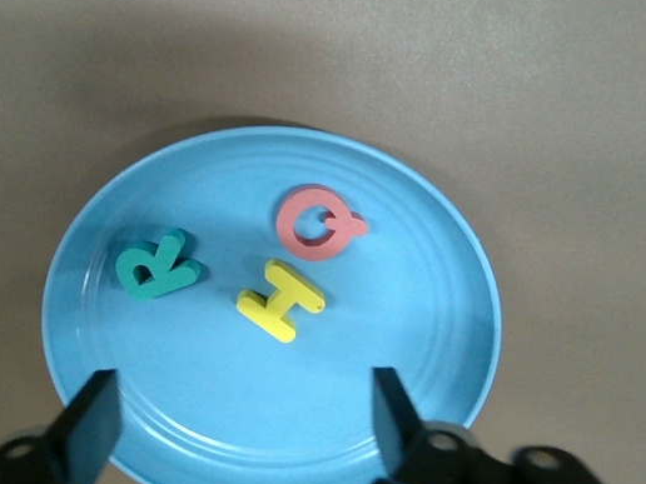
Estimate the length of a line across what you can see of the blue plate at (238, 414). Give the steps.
Actual span ≈ 19.1 cm
Edge pixels: (43, 313), (498, 313)
Apparent span = 498 - 43 = 455 px
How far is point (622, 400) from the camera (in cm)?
24.0
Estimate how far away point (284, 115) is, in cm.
20.0
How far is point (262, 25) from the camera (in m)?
0.189
